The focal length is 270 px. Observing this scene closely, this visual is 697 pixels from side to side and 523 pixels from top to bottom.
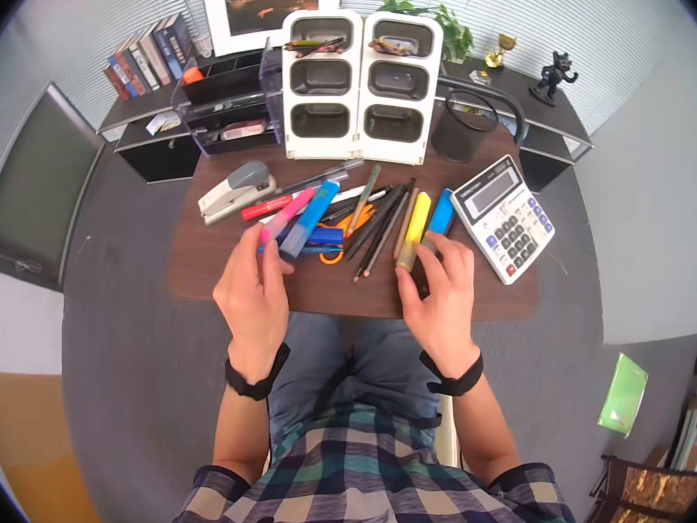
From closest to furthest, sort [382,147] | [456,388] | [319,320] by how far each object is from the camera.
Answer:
[456,388]
[382,147]
[319,320]

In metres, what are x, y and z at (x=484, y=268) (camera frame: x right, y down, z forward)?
(0.206, 0.010, 0.375)

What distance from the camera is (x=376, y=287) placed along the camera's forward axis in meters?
0.356

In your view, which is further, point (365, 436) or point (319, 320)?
point (319, 320)

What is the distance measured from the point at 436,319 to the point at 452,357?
0.055m

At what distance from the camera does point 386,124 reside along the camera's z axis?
43.0 centimetres

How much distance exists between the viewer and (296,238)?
33.0 centimetres

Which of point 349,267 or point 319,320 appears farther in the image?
point 319,320

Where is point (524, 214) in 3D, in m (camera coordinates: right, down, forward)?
(0.287, -0.076, 0.372)

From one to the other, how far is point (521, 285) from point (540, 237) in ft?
0.287

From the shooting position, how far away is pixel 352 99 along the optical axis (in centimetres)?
32.8

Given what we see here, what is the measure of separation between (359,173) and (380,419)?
1.337 ft

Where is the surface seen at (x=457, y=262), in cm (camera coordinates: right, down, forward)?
(12.9, 0.1, 30.4)

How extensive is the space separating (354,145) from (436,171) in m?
0.137

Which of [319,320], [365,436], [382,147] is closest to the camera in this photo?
[365,436]

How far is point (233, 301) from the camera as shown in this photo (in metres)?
0.237

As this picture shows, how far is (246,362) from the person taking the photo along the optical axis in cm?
26.6

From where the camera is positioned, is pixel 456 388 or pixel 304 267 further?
pixel 304 267

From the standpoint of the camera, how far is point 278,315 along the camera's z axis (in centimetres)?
26.2

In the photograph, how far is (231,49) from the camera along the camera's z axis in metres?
0.792

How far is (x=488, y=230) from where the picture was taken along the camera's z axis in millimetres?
361

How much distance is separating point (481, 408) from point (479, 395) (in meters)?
0.022

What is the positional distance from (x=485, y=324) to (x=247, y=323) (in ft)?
3.548
